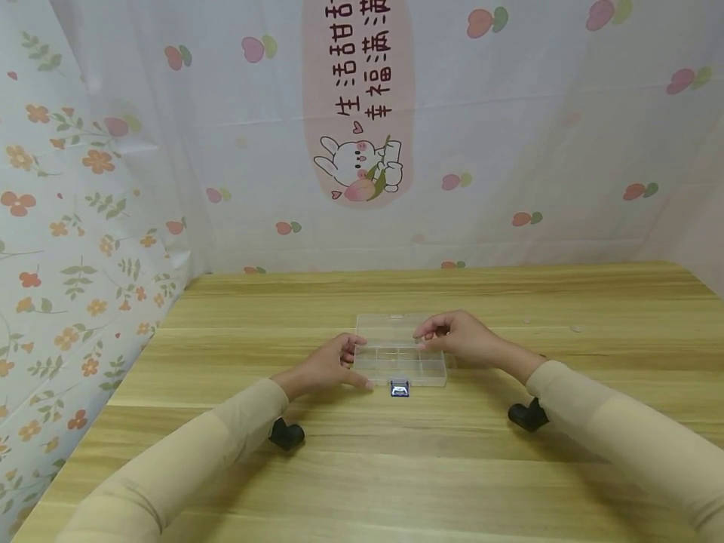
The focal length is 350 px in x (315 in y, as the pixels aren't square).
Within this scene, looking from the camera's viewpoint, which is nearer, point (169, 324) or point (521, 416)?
point (521, 416)

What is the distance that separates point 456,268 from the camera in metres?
0.755

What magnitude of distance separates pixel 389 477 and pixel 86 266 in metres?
0.537

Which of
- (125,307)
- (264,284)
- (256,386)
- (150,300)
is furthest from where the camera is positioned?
(264,284)

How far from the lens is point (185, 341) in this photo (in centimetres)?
62.2

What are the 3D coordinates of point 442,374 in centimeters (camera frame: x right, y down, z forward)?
(12.0, 17.0, 53.6)

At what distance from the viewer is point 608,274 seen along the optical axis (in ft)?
2.322

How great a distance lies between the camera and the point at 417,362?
54.8 cm

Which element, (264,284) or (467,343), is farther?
(264,284)

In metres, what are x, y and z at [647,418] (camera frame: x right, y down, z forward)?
(0.254, 0.146, 0.334)

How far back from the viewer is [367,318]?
62.2 cm

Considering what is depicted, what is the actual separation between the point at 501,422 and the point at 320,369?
0.822ft

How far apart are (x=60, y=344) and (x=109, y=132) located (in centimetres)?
34.9

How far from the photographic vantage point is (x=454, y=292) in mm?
698

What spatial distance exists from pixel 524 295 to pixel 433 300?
166 millimetres

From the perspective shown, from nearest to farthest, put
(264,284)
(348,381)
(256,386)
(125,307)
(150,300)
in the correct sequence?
(256,386) < (348,381) < (125,307) < (150,300) < (264,284)

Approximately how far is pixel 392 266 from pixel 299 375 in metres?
0.373

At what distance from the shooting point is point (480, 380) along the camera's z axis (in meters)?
0.526

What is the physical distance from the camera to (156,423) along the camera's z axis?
1.630 feet

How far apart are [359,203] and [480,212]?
0.222 metres

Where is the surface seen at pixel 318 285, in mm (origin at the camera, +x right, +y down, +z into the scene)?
(-91, 32, 733)

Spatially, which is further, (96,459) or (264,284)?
(264,284)

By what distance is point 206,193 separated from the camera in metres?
0.647
